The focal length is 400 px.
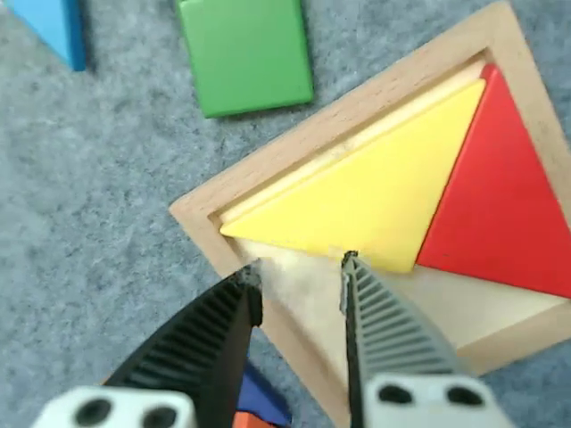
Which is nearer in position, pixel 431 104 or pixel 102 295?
pixel 431 104

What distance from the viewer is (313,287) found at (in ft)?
0.490

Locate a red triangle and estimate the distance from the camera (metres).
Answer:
(495, 196), 0.129 metres

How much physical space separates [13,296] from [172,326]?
10.6 cm

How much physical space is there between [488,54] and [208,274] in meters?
0.118

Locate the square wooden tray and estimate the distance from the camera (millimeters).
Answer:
(268, 174), 130 millimeters

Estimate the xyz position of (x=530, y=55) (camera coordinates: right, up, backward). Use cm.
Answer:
(6.9, 4.5, -11.5)

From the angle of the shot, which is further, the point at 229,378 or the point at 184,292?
the point at 184,292

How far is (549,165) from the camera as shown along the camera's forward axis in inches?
4.94

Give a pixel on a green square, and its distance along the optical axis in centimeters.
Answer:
(246, 53), 11.8 centimeters

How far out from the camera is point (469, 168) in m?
0.126

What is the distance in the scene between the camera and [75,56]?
123 mm

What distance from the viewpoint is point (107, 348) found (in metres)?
0.169

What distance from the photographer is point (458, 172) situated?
0.126 m

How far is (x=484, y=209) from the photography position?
0.427 ft

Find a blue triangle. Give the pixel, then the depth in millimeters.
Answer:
[54, 23], 118 millimeters

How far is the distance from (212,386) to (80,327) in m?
0.108

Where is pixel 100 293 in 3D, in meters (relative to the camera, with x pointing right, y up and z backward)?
(-0.074, -0.031, -0.160)

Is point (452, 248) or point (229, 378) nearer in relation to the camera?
point (229, 378)

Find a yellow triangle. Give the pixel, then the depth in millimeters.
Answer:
(365,201), 131 millimeters

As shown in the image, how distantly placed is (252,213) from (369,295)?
48mm

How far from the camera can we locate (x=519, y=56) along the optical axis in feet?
0.376
